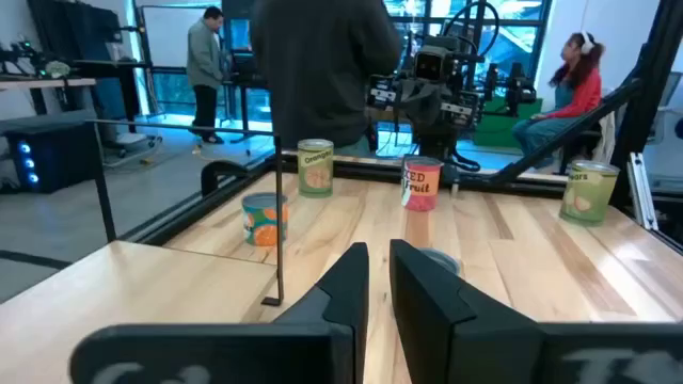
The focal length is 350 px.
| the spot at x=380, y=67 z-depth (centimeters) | 89.9 |
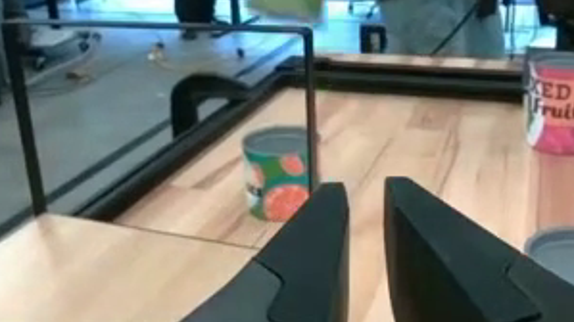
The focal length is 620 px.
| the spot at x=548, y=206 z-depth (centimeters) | 49.6 |
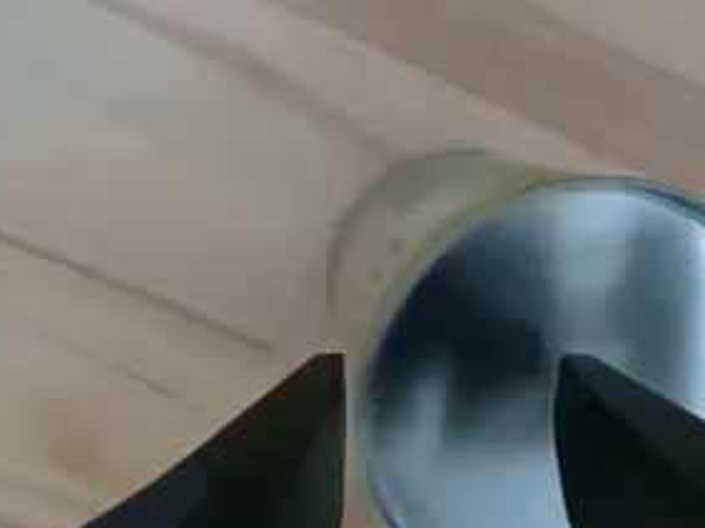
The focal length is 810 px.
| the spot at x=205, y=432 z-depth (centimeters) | 21.5 |
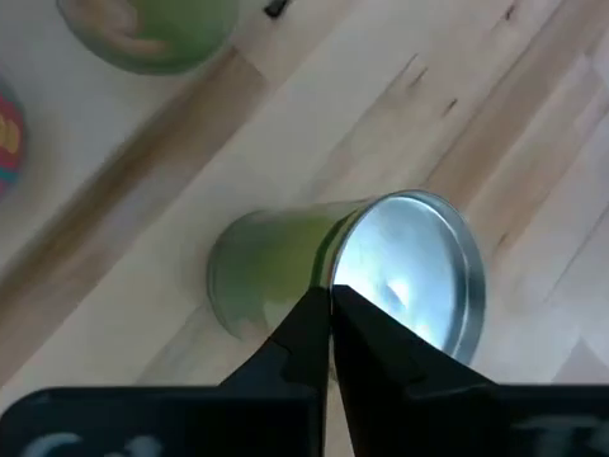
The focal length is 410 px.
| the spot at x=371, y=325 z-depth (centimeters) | 8.1 |
